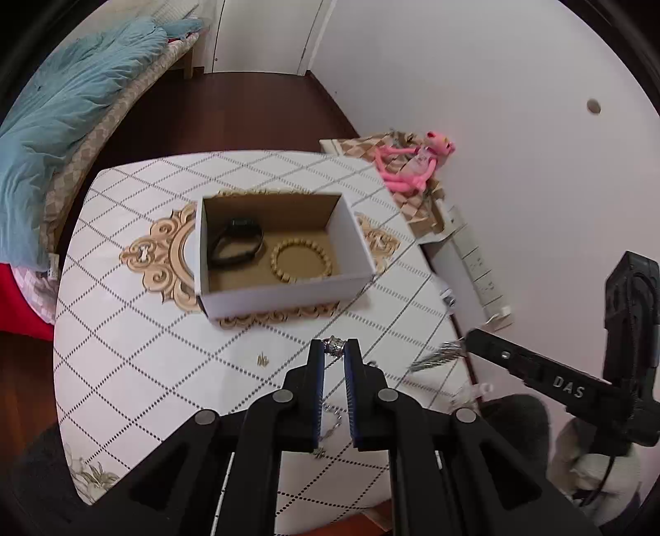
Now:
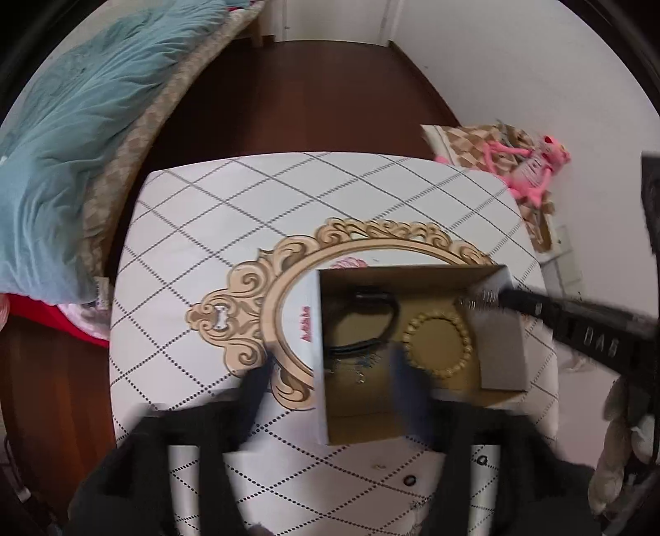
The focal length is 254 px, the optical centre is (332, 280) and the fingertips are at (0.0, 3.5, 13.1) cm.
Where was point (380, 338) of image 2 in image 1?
[251, 254]
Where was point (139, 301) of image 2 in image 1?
[86, 252]
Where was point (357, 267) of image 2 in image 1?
[231, 197]
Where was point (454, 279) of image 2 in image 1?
[312, 215]
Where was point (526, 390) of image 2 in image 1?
[371, 280]
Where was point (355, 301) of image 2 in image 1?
[232, 229]
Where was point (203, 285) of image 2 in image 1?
[133, 235]
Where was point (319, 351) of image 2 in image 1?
[201, 252]
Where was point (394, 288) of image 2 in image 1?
[260, 220]
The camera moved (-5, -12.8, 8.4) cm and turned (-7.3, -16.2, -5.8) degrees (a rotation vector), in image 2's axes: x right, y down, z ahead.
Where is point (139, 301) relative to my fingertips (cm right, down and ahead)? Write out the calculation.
Same point in image 1: (86, 252)
Lens distortion: too large to triangulate
Depth ~ 22.0 cm
Right of the camera ~ -21.3 cm
Down from the camera ~ 2.3 cm
From the fingertips = (right, down, depth) - fingertips = (-21.3, 2.3, 22.0) - (0.0, 3.5, 13.1) = (-21.3, -1.2, 8.9) cm
Between the fingers? no
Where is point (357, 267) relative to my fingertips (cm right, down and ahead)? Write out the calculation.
Same point in image 1: (231, 197)
Lens distortion: too large to triangulate
Depth ~ 17.9 cm
Right of the camera = (x - centre x) * depth / focal length = (357 - 332) * 17.9 / 254 = 1.8 cm
Down from the camera = (y - centre y) * depth / focal length = (267 - 280) * 17.9 / 254 = -0.9 cm
From the fingertips = (right, down, depth) - fingertips = (1.8, -0.9, 17.9) - (0.0, 3.5, 13.1) = (1.8, -4.4, 4.8) cm
Between the fingers? no
